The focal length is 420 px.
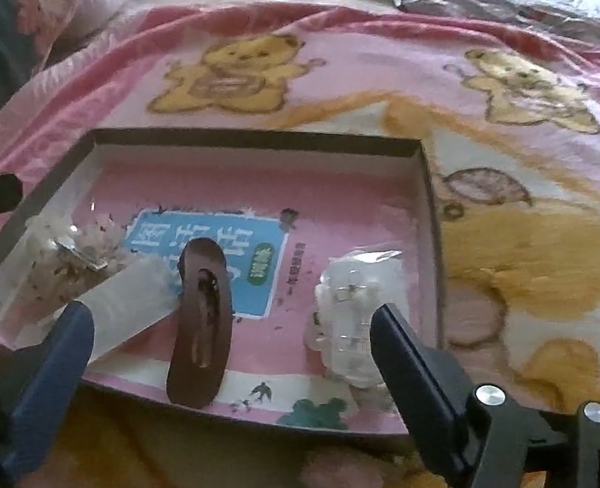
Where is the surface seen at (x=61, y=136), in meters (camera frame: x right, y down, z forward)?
(-0.270, -0.120, 0.406)

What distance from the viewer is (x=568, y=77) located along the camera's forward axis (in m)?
0.476

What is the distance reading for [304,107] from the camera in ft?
1.363

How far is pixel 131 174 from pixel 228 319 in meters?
0.192

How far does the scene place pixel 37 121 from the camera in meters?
0.431

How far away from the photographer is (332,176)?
1.100ft

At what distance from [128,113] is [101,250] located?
241 mm

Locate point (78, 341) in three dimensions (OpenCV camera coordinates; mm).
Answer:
(-60, 28, 101)

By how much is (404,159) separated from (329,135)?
6.4cm

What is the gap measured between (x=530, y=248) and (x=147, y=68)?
0.507 meters

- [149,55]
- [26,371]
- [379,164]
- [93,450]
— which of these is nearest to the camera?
[26,371]

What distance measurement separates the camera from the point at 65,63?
1.588ft

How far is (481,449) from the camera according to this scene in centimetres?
7.0

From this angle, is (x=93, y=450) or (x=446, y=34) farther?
(x=446, y=34)

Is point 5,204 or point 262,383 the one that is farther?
point 262,383

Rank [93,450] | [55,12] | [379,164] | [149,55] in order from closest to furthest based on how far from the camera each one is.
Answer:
1. [93,450]
2. [379,164]
3. [55,12]
4. [149,55]

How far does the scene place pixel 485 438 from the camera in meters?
0.072

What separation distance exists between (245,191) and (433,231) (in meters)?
0.151

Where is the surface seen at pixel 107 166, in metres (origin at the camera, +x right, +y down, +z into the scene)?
(-0.182, -0.073, 0.360)

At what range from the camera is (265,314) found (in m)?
0.252

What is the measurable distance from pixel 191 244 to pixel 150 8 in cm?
56.6

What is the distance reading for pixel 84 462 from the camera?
182 millimetres
